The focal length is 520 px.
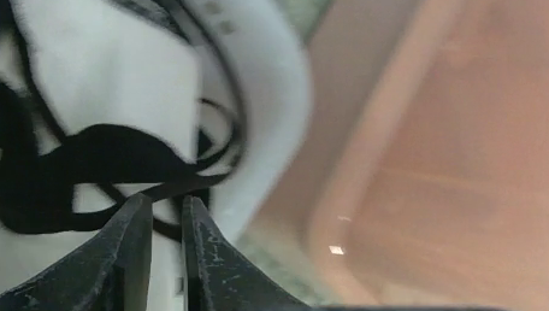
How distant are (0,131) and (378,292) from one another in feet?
0.580

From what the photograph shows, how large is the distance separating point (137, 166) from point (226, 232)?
57 mm

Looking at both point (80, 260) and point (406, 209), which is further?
point (406, 209)

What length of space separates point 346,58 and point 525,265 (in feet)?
0.511

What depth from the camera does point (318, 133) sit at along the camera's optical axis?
0.275m

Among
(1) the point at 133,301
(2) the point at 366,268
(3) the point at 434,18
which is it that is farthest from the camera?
(3) the point at 434,18

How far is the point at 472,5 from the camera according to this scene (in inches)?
10.36

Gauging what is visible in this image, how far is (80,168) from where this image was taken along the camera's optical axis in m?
0.151

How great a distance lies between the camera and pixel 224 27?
0.219 metres

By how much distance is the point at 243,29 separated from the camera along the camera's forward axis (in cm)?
21.7

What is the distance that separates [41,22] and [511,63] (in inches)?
7.36

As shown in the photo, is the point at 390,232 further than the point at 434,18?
No

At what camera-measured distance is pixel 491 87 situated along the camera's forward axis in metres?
0.231

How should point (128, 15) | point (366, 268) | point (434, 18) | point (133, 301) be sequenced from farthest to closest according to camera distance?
1. point (434, 18)
2. point (366, 268)
3. point (128, 15)
4. point (133, 301)

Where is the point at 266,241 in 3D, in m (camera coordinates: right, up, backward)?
(-0.006, -0.049, -0.298)

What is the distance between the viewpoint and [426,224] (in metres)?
0.214

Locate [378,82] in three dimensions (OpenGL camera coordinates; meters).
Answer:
(0.049, 0.035, -0.261)

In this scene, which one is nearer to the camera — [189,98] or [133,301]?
[133,301]

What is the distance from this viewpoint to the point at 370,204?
23.3cm

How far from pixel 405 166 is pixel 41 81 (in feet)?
0.502

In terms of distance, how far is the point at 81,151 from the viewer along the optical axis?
152mm

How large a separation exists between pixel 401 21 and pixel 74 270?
239mm

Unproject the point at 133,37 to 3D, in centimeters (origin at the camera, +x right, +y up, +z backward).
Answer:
(-5.1, 4.2, -18.2)
